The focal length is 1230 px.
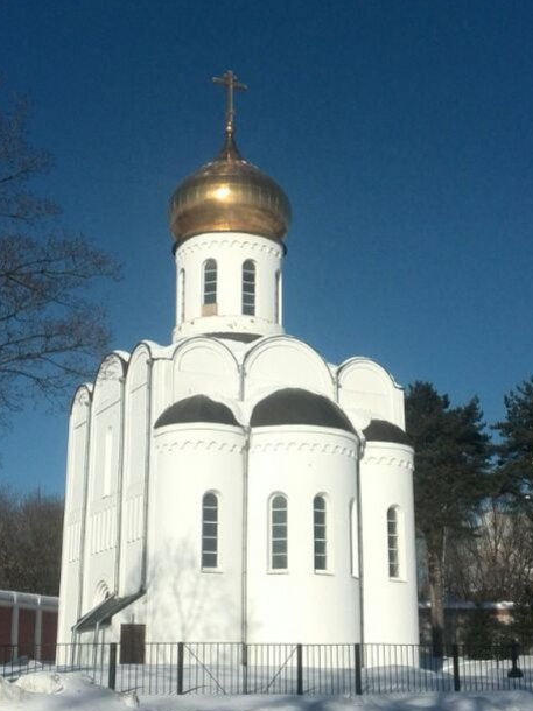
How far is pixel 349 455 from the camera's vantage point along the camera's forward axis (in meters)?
28.5

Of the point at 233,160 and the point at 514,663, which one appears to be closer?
the point at 514,663

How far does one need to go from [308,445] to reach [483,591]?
105 ft

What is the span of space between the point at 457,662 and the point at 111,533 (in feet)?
39.4

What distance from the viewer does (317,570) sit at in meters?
27.4

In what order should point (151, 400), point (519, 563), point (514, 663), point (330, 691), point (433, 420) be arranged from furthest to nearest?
point (519, 563) → point (433, 420) → point (151, 400) → point (514, 663) → point (330, 691)

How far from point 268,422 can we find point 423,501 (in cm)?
1907

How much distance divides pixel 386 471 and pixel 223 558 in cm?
505

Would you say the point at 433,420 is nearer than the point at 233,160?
No

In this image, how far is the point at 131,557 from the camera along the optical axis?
28.5 meters

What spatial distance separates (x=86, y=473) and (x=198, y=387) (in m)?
4.45

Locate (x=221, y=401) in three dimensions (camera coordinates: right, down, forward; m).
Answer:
(-1.09, 1.11, 29.41)

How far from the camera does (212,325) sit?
32.9 metres

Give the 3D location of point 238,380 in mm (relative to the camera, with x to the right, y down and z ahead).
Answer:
(-690, 623, 30251)

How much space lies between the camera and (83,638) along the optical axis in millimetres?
29448

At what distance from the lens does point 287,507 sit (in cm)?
2767

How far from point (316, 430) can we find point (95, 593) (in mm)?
7059

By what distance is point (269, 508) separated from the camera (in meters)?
27.8

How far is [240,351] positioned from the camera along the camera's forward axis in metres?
30.9

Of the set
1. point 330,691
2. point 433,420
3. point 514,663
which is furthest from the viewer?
point 433,420

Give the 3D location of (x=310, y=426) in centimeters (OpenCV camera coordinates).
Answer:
(100, 161, 2794)

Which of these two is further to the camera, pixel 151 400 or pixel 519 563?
pixel 519 563

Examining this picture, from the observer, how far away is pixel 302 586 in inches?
1064
